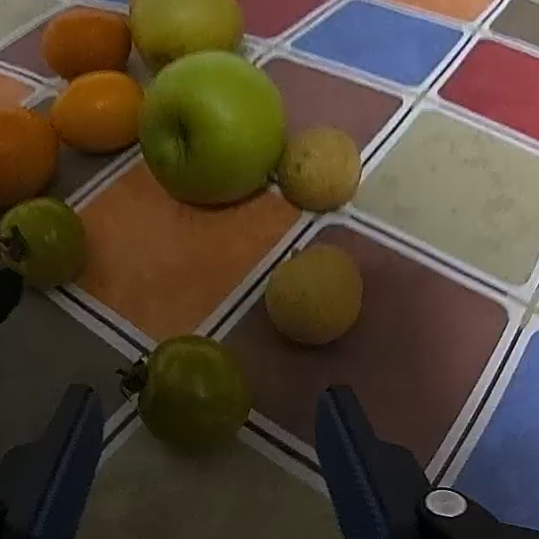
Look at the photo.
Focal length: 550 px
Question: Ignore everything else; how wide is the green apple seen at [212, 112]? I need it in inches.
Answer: 1.8 inches.

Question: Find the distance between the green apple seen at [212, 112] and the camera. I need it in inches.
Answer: 6.3 inches.

